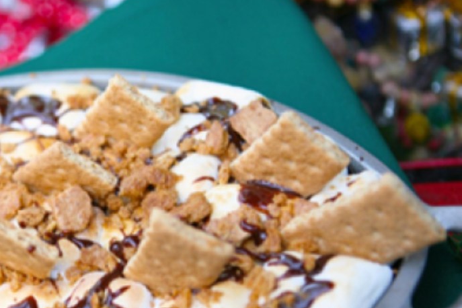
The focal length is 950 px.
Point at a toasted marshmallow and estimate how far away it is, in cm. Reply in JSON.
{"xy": [341, 300], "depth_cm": 36.1}
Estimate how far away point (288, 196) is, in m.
0.409
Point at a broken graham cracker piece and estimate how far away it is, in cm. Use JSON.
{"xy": [369, 223], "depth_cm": 36.5}
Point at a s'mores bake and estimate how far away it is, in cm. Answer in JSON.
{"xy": [105, 224], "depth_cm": 42.2}
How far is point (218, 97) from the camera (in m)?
0.457
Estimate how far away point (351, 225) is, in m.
0.369
